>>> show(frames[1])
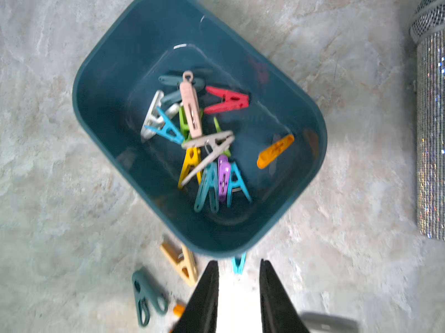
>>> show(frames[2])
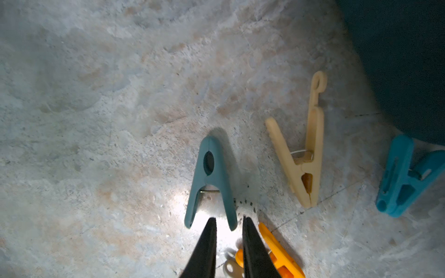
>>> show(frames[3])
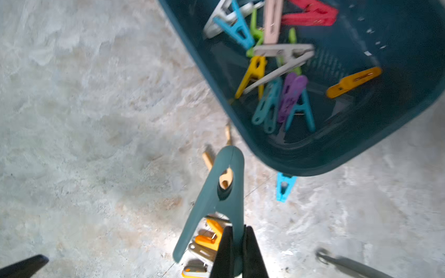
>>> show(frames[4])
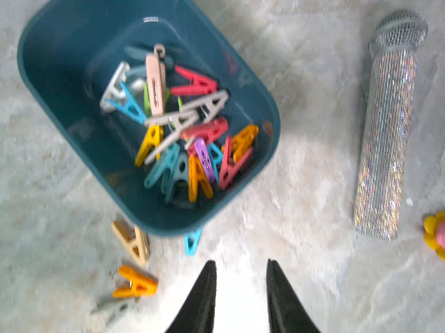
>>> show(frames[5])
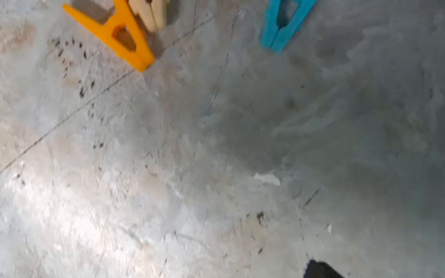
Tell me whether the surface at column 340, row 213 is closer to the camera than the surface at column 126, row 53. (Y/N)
N.
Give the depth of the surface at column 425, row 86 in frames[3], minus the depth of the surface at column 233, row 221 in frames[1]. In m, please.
-0.093
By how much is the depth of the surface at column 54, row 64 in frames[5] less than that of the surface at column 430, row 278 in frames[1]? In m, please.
0.039
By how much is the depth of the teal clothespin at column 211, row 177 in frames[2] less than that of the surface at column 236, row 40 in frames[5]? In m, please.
0.049
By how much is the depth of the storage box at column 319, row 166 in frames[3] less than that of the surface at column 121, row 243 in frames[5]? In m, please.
0.034
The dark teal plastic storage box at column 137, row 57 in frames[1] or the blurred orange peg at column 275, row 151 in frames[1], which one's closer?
blurred orange peg
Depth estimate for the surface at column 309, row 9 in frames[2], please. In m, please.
0.097
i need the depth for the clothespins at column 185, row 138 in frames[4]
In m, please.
0.209
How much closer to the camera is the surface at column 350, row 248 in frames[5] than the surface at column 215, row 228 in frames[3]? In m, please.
0.031
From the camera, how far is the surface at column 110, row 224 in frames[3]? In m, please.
0.228
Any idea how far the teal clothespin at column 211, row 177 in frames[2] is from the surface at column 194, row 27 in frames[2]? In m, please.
0.092
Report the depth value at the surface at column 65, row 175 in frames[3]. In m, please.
0.240
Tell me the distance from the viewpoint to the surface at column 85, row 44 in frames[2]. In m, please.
0.105
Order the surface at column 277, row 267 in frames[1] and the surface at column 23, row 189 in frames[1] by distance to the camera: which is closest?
surface at column 277, row 267 in frames[1]
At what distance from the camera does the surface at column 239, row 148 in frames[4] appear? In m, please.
0.210
